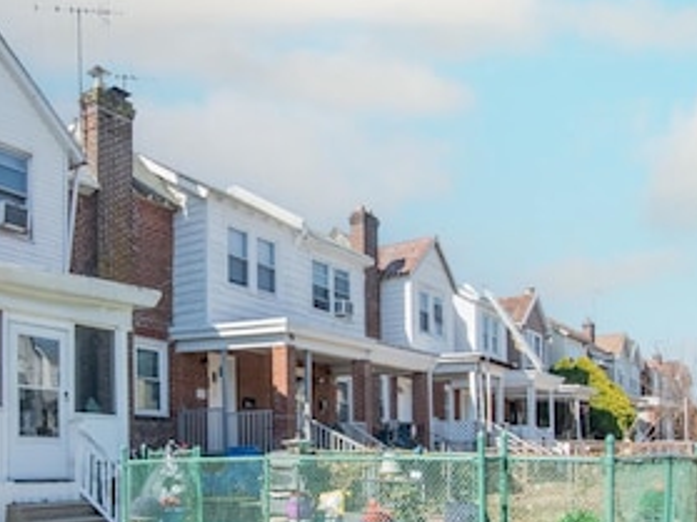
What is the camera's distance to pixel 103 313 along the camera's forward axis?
1478 centimetres

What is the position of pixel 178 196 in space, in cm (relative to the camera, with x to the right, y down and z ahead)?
(-371, -141, 2151)

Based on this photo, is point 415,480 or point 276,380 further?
point 276,380

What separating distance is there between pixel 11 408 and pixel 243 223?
10649mm

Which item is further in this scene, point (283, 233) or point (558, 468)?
point (283, 233)

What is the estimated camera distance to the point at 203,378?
69.9ft

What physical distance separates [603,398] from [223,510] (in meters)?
38.9

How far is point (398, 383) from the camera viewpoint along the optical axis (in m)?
31.2

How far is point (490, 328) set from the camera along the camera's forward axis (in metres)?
40.1

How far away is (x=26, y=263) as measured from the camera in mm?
14867

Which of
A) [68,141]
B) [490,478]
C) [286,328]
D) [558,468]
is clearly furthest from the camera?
[286,328]

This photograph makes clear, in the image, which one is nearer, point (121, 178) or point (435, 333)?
point (121, 178)

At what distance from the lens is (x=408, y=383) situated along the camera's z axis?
104 feet

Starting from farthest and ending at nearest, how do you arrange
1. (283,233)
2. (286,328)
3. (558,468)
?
1. (283,233)
2. (286,328)
3. (558,468)

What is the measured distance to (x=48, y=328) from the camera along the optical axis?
13767mm

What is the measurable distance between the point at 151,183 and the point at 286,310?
15.8 feet

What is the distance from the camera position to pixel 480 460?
8951 millimetres

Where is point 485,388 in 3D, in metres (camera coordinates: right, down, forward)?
(4.29, 4.07, 32.22)

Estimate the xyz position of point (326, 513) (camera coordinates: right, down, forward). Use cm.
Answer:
(-25, 271, 1064)

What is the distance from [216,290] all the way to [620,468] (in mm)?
12931

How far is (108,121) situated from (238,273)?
18.7 ft

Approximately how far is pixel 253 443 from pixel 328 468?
1035cm

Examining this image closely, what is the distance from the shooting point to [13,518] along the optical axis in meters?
11.9
